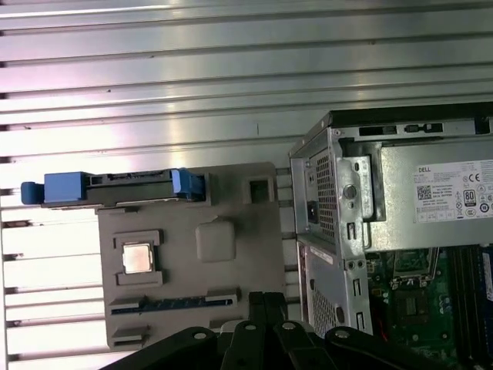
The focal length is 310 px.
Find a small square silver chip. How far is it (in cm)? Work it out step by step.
Position in the image: (137, 254)
Endpoints: (122, 259), (151, 257)
Apparent size = sqrt((151 - 122)^2 + (259 - 257)^2) = 29 px
Real size ≈ 3.4 cm
Distance from the camera = focal length * real size / apparent size = 310 * 3.4 / 29 = 36.3 cm
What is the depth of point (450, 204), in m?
0.223
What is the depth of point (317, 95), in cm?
38.7
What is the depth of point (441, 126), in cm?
21.5
